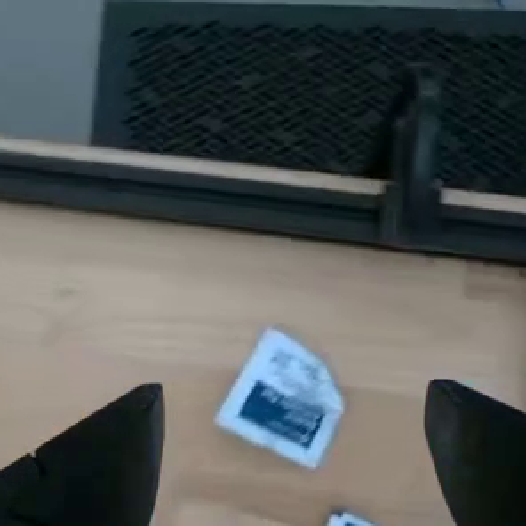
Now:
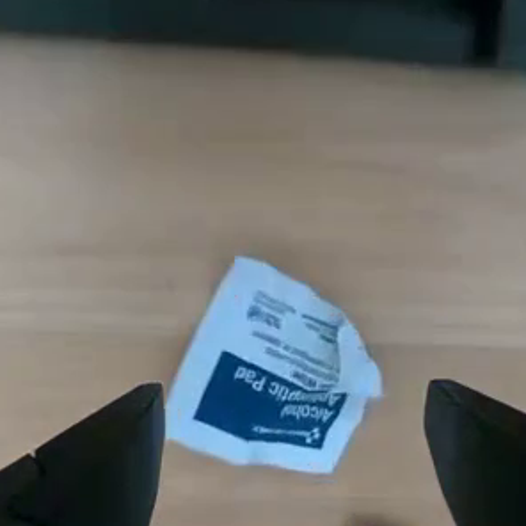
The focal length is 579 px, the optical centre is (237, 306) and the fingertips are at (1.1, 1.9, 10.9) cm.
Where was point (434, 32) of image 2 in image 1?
[355, 228]
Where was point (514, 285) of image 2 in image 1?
[413, 357]
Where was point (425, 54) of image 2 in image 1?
[352, 236]
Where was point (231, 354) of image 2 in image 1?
[261, 382]
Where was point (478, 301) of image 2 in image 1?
[394, 364]
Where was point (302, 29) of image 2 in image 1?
[298, 223]
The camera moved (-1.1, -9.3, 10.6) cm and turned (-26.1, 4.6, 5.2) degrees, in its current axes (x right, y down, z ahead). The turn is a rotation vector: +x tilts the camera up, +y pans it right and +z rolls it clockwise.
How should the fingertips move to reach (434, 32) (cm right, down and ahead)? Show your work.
In image 1: (355, 228)
Lens distortion: small
Corrected for the turn = (355, 228) rotated by (26.1, -4.6, -5.2) degrees = (302, -89)
Parallax in x = 302 - 434 = -132 px
Pixels from centre = 302 - 237 = 65 px
Depth = (focal length * move right - pixels from centre * move ahead) / parallax = (579 * (-1.1) - 65 * 10.6) / (-132) = (-636.9 - 689) / (-132) = -1325.9 / (-132) = 10.0 cm
Right of the camera = (x - centre x) * depth / focal length = (434 - 237) * 10.0 / 579 = 3.4 cm
Down from the camera = (y - centre y) * depth / focal length = (32 - 306) * 10.0 / 579 = -4.7 cm
Offset = (right, down, depth) - fingertips = (3.4, -4.7, 10.0) - (1.1, 1.9, 10.9) = (2.3, -6.6, -0.9) cm
Between the fingers? no
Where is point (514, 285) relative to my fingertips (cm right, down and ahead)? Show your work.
In image 1: (413, 357)
Lens distortion: small
Corrected for the turn = (413, 357) rotated by (26.1, -4.6, -5.2) degrees = (365, 70)
Parallax in y = 70 - 285 = -215 px
Pixels from centre = 70 - 306 = -236 px
Depth = (focal length * move down - pixels from centre * move ahead) / parallax = (579 * (-9.3) - (-236) * 10.6) / (-215) = (-5384.7 - (-2501.6)) / (-215) = -2883.1 / (-215) = 13.4 cm
Right of the camera = (x - centre x) * depth / focal length = (514 - 237) * 13.4 / 579 = 6.4 cm
Down from the camera = (y - centre y) * depth / focal length = (285 - 306) * 13.4 / 579 = -0.5 cm
Offset = (right, down, depth) - fingertips = (6.4, -0.5, 13.4) - (1.1, 1.9, 10.9) = (5.3, -2.4, 2.5) cm
Between the fingers? no
